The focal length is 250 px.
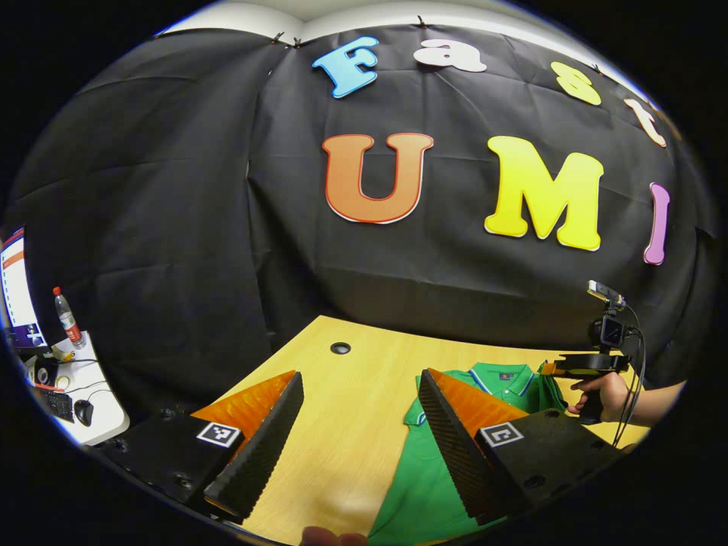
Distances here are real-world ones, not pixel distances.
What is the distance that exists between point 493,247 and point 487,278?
8.8cm

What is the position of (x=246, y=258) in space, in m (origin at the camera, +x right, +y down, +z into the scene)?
(-0.348, -0.048, 0.657)

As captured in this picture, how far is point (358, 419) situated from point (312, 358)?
0.206 meters

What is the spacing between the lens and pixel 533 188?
43.9 centimetres

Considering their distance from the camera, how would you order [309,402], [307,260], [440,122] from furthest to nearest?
[307,260], [440,122], [309,402]

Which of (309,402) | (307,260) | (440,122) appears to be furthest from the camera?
(307,260)

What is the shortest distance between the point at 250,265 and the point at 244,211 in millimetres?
186

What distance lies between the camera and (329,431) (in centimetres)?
31.2

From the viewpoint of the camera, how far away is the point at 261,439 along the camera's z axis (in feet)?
0.219

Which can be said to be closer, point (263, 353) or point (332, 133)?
point (332, 133)

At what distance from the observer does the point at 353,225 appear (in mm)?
603

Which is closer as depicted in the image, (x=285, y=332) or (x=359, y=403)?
(x=359, y=403)

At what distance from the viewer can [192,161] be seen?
1.539ft

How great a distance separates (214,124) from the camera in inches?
18.81

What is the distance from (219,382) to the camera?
2.025 feet

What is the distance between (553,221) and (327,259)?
605 millimetres

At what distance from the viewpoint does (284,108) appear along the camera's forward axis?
1.820 ft

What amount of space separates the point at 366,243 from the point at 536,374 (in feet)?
1.812

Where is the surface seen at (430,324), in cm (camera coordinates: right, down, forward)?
(18.0, 15.9, 62.6)

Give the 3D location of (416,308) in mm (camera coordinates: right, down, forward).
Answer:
(139, 105, 623)

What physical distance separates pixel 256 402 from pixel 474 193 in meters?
0.579

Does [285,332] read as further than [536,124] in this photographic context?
Yes

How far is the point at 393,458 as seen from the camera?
10.17 inches
